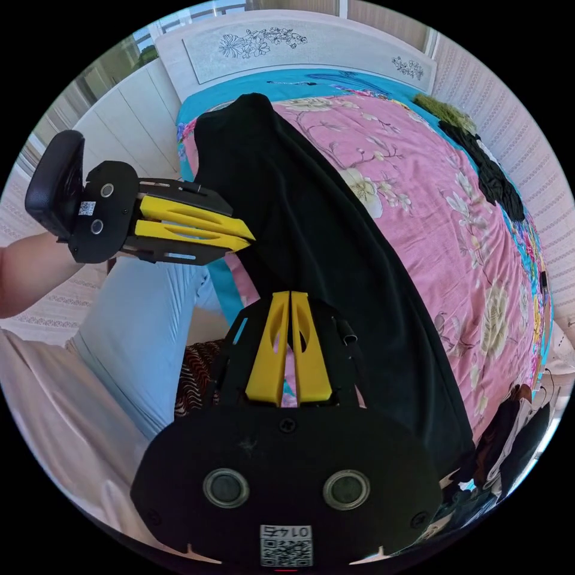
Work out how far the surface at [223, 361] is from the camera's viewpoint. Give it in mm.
71 millimetres from the camera.
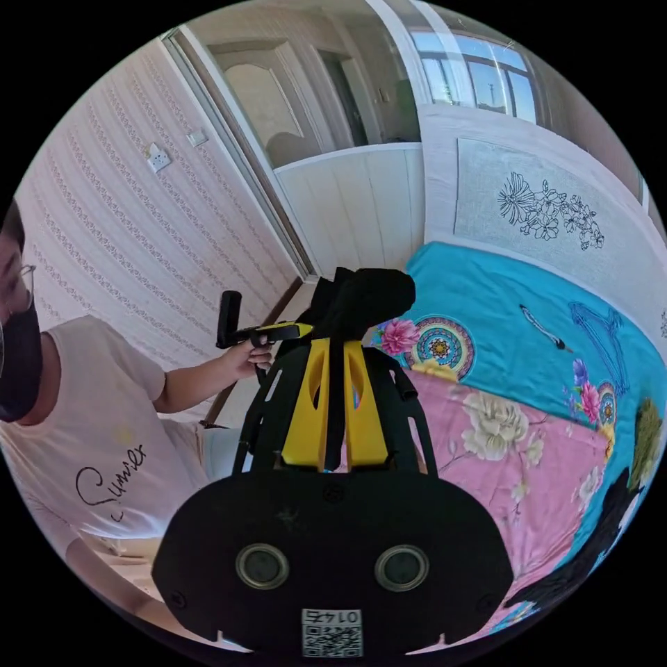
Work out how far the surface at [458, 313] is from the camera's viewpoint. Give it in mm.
531 millimetres from the camera.
